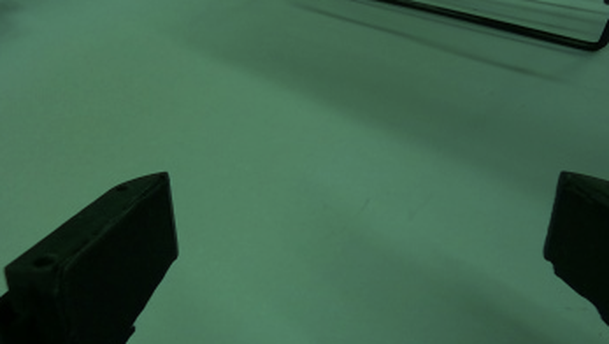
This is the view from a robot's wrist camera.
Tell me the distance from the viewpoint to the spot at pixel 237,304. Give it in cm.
~14.2 centimeters.
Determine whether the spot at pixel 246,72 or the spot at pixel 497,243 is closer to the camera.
The spot at pixel 497,243.
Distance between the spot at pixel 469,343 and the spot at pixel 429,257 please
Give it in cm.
~3.0 centimeters.
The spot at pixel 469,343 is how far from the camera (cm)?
~11.7 centimeters.
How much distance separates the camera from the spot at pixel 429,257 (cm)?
~13.6 centimeters.
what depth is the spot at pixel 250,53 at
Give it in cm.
~24.0 centimeters.
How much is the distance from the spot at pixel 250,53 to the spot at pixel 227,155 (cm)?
~8.3 centimeters.
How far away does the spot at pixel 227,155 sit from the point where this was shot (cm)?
~19.0 centimeters.
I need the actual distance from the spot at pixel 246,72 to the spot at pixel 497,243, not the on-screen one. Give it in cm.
~16.5 centimeters.
